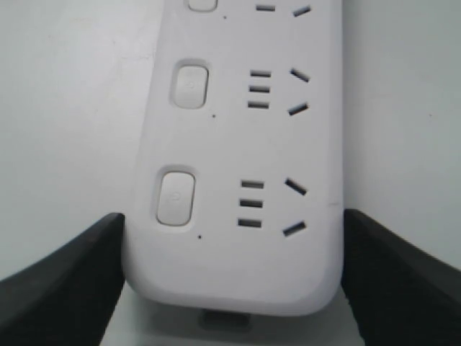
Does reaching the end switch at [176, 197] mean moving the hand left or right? Left
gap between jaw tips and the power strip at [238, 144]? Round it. Approximately 0.04 m
